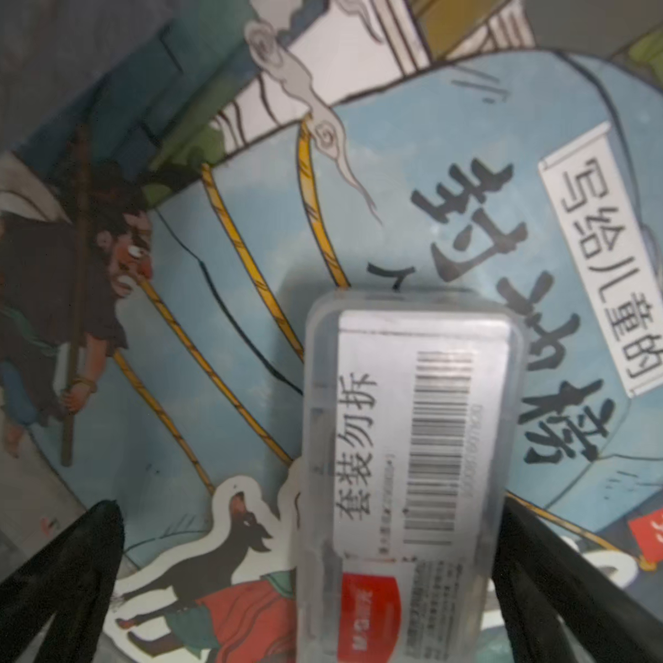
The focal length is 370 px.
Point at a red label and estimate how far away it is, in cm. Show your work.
Position in the image: (369, 627)
Edges: (340, 617), (400, 621)
Size in pixels = √((400 − 340)² + (621 − 617)²) = 60 px
Real size ≈ 1.3 cm
Distance from the camera = focal length × real size / size in pixels = 370 × 1.3 / 60 = 8.0 cm
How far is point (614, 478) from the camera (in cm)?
9.6
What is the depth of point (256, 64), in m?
0.076
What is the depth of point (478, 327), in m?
0.067
